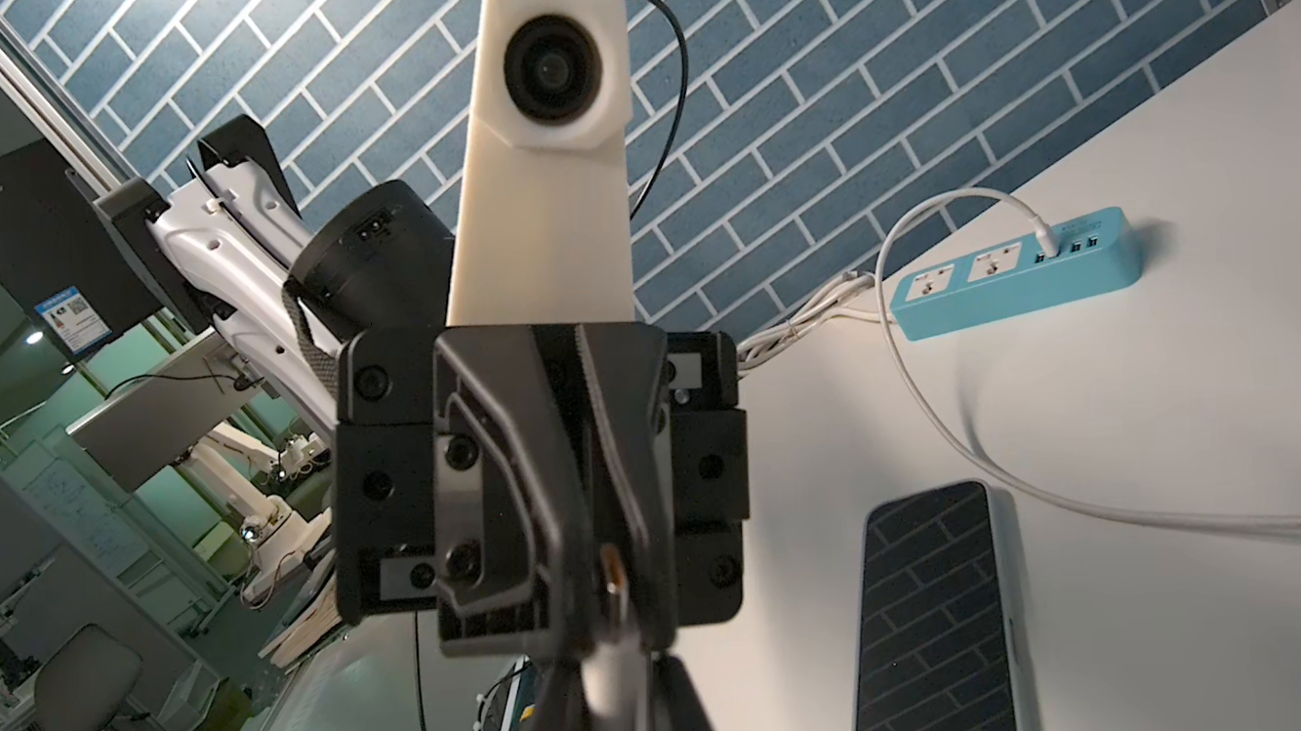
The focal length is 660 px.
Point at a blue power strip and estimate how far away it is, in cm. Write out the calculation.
Position in the image: (1004, 279)
Opposite edges: (1004, 242), (1026, 311)
Size in the image = √((1026 - 1004)² + (311 - 242)²) = 72 px
True size ≈ 5.0 cm
Depth = focal length × true size / size in the image = 660 × 5.0 / 72 = 45.8 cm
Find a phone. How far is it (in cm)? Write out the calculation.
Position in the image: (946, 694)
Opposite edges: (859, 632), (1020, 629)
Size in the image = √((1020 - 859)² + (632 - 629)²) = 161 px
True size ≈ 7.1 cm
Depth = focal length × true size / size in the image = 660 × 7.1 / 161 = 29.1 cm
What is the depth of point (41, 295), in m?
0.752
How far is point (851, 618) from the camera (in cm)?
35.6
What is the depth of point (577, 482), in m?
0.099
